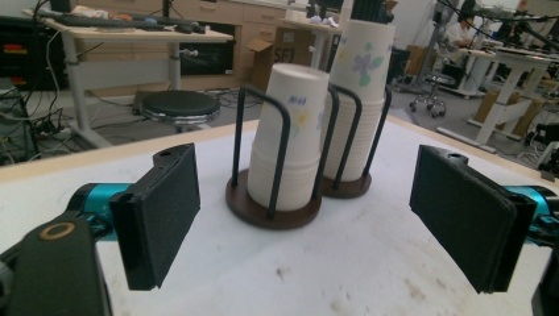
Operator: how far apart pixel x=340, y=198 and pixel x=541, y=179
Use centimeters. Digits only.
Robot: 41.5
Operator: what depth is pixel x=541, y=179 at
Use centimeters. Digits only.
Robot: 50.0
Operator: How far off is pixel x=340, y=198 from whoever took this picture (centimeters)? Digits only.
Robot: 34.9
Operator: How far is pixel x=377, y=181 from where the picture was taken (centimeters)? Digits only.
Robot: 39.9
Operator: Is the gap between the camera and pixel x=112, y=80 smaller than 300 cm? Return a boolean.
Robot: true
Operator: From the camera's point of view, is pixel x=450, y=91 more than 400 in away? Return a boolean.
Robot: false
